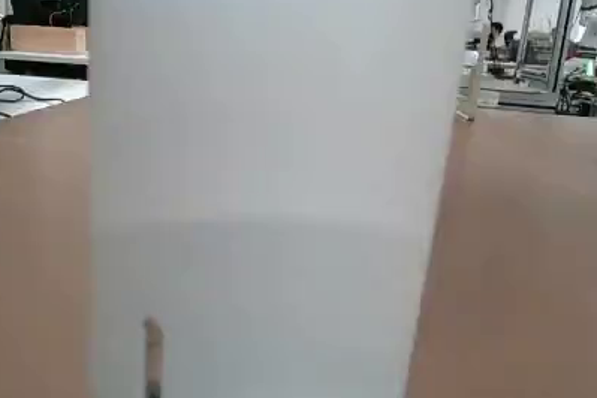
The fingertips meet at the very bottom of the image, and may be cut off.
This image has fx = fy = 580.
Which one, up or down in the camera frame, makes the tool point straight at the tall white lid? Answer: Go up to aim at the tall white lid.
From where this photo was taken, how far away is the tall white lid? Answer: Approximately 8.2 centimeters.
